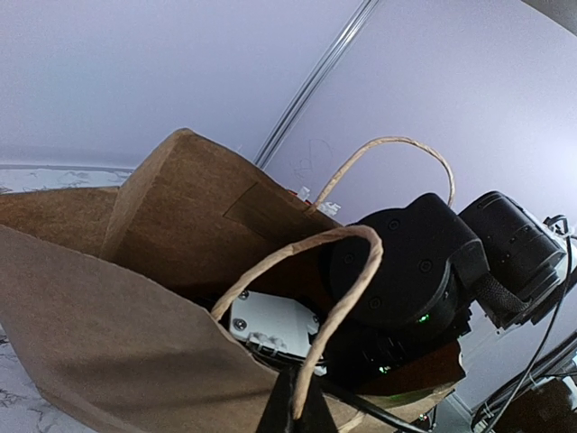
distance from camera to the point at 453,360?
around 21 centimeters

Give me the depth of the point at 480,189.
around 63 centimeters

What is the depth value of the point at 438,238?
around 12 centimeters

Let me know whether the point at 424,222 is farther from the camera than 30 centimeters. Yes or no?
no

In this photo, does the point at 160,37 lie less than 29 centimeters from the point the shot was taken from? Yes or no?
no

